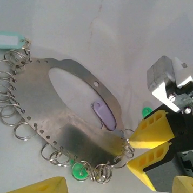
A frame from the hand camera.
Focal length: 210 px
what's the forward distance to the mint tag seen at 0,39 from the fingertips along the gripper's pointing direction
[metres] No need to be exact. 0.18 metres
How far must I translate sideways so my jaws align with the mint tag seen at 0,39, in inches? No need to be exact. 5 inches left
